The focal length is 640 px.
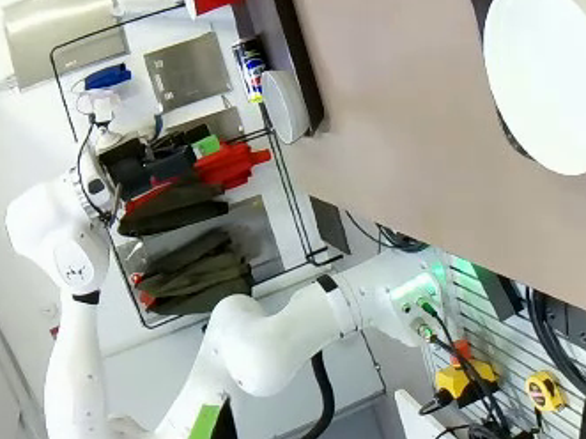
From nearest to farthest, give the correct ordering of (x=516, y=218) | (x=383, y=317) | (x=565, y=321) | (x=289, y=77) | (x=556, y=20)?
1. (x=556, y=20)
2. (x=516, y=218)
3. (x=565, y=321)
4. (x=289, y=77)
5. (x=383, y=317)

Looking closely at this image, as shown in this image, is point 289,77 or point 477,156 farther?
point 289,77

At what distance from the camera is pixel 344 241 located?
4.521 m

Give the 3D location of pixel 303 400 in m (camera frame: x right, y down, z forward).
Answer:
(0.053, 1.242, 4.305)

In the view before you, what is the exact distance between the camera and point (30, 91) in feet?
11.514

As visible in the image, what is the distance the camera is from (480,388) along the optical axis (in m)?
0.987

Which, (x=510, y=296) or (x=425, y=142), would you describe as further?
(x=510, y=296)

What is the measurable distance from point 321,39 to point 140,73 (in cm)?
312.7

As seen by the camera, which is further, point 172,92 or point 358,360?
point 358,360

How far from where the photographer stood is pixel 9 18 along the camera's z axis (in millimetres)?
3388

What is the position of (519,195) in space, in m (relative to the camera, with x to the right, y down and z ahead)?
(0.182, -0.020, 0.496)

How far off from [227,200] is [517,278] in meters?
3.960

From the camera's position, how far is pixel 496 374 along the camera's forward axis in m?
0.981

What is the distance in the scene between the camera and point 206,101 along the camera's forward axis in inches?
151.89

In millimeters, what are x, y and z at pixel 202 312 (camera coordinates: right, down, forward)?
(-630, 631, 4376)

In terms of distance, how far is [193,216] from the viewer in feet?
13.809

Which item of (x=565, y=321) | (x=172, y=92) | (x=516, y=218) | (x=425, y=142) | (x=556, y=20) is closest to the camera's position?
(x=556, y=20)

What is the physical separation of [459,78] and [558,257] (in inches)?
6.77

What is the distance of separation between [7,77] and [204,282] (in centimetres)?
188.3

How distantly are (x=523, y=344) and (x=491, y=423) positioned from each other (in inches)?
8.18

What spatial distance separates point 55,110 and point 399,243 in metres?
3.017

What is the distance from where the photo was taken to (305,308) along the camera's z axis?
1067 mm

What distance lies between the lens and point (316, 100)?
2.914ft
